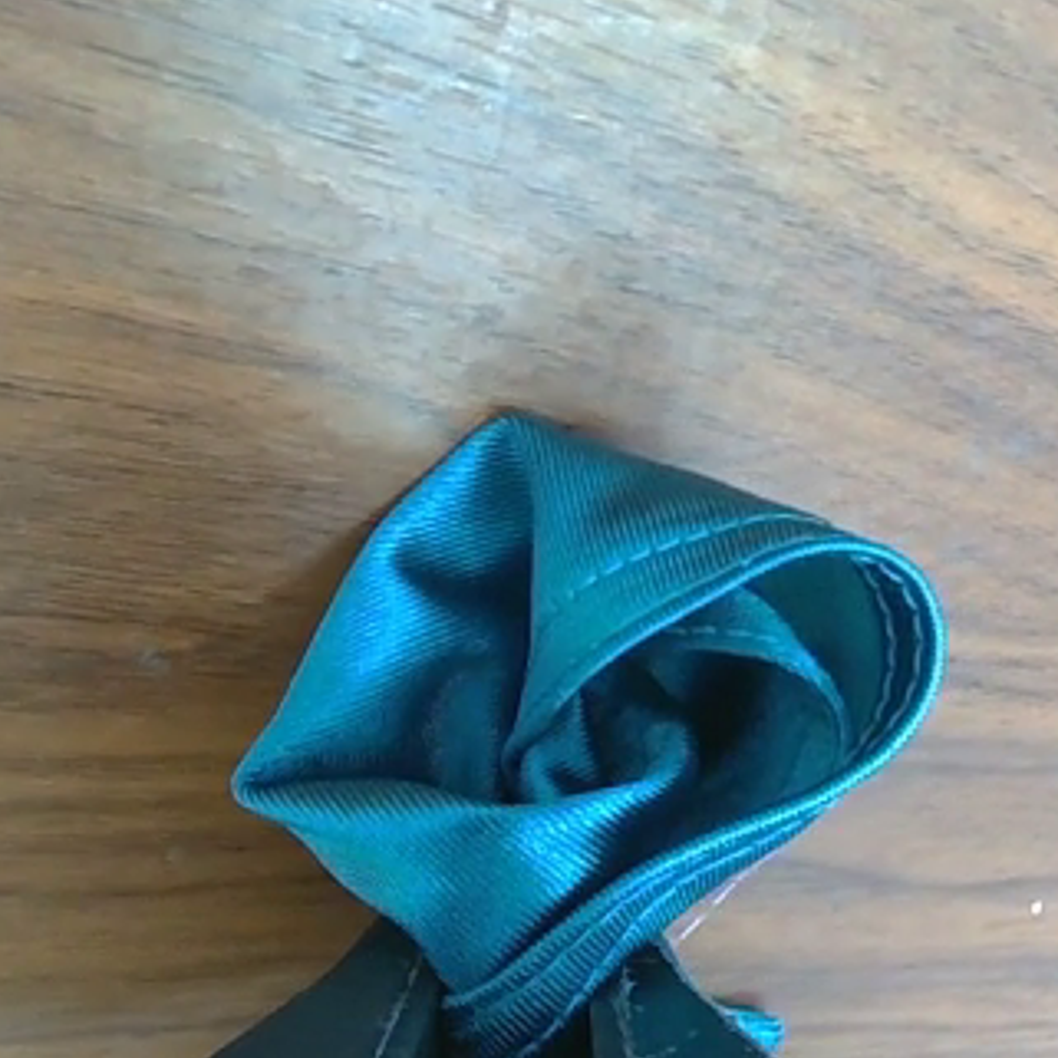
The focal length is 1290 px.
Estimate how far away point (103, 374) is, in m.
0.11
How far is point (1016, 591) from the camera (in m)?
0.16
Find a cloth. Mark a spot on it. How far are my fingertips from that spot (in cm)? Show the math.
Where the fingertips would meet: at (530, 899), depth ≈ 14.8 cm
Cloth: at (568, 690), depth ≈ 10.9 cm
Forward = object depth − fingertip depth = 10.9 − 14.8 = -3.9 cm
Right of the fingertips ≈ 0.5 cm
Down from the fingertips ≈ -2.4 cm
Total distance = √(forward² + right² + down²) = √((-3.9)² + 0.5² + (-2.4)²) = 4.6 cm
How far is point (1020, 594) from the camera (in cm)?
16.4
